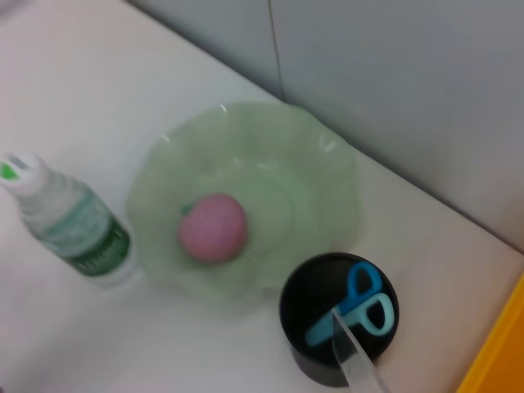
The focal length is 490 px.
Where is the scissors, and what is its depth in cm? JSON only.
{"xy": [354, 307], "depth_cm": 36.4}
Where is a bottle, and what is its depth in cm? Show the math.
Location: (62, 213)
Opposite edges: (38, 239), (85, 185)
Apparent span = sqrt((85 - 38)^2 + (239 - 185)^2) = 72 px
Actual span ≈ 5.7 cm
Depth = focal length * actual span / apparent span = 490 * 5.7 / 72 = 38.8 cm
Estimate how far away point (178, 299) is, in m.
0.47
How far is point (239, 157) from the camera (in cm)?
52.6
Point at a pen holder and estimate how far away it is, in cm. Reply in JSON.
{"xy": [315, 286], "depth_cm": 38.6}
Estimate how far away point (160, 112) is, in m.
0.59
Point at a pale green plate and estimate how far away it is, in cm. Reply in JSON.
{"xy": [268, 155], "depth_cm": 52.3}
